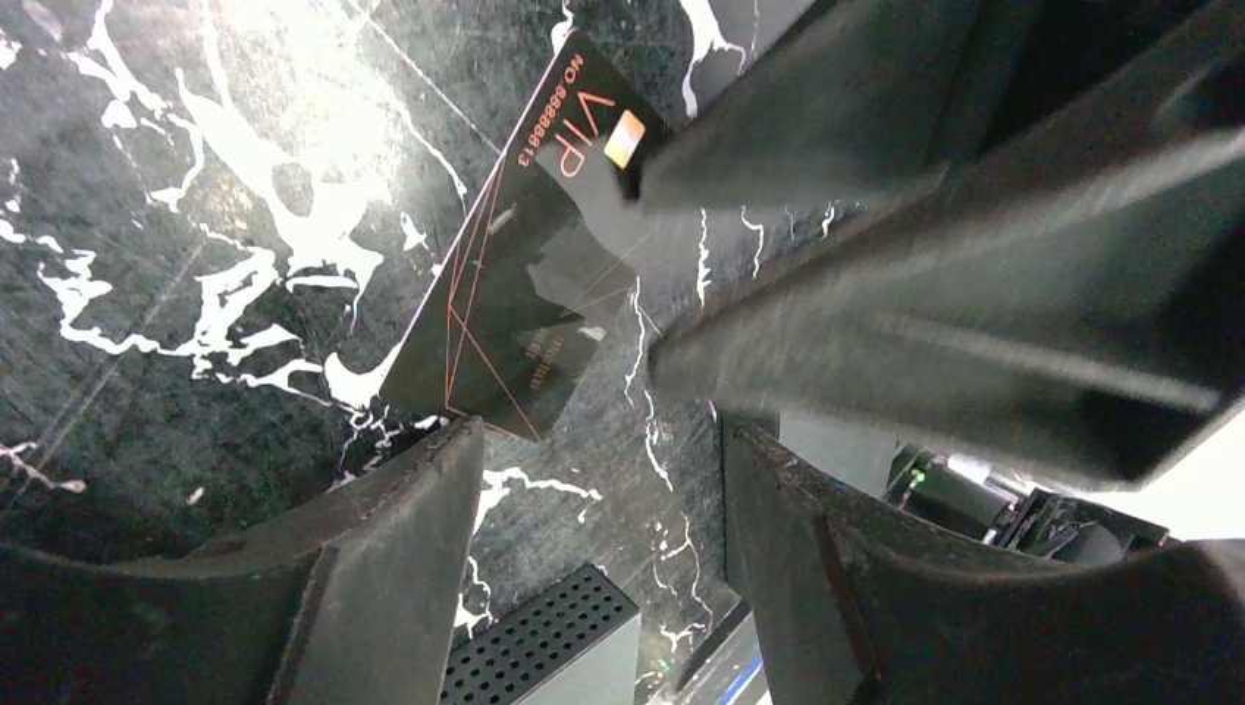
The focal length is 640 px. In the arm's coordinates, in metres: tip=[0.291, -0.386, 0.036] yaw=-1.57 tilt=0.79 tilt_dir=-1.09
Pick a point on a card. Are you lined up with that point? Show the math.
Card: pixel (516, 315)
Where the gripper would land if lowered straight down: (544, 394)
Gap right in the picture ≈ -0.007 m
Gap up in the picture ≈ 0.025 m
Picture right, in the arm's axes = (cos(yaw), sin(yaw)) = (cos(-1.57), sin(-1.57)) = (0.001, -1.000)
Picture up, in the arm's axes = (-sin(yaw), cos(yaw)) = (1.000, 0.001)
Move = gap right * picture right + gap up * picture up = -0.007 * (0.001, -1.000) + 0.025 * (1.000, 0.001) = (0.025, 0.007) m
Target = tip + move = (0.291, -0.386) + (0.025, 0.007) = (0.316, -0.379) m
Distance to move = sqrt(0.025^2 + 0.007^2) = 0.026 m
Lined up (within 0.02 m)? 0.026 >= 0.02, so no
